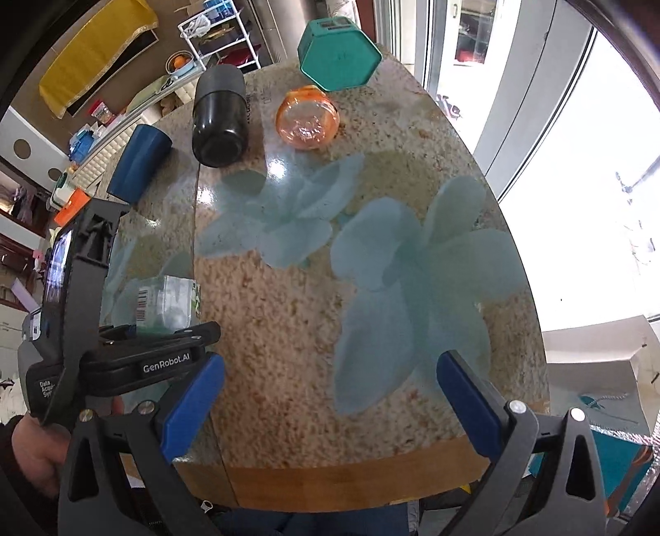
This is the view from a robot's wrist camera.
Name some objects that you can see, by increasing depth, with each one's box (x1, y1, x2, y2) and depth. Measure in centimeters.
orange transparent jar: [276, 85, 339, 150]; 21.2 cm
black bottle: [192, 64, 248, 168]; 21.5 cm
blue cup: [107, 124, 172, 204]; 25.6 cm

